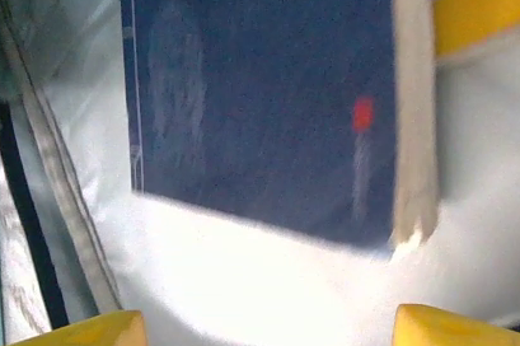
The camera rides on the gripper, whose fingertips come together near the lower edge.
L/R offset to the blue book at (252, 82) from the tips? Reply in plain English.

About 0.5 centimeters to the left, I think.

What is the forward (approach-axis) distance from the jaw tips to the blue book at (252, 82)? Reply in plain English.

About 8.1 centimeters along the axis.

In the wrist camera, up or down from the end effector centerline, how far is the blue book at (252, 82)? Reply in plain English.

The blue book at (252, 82) is 2.3 centimeters up.

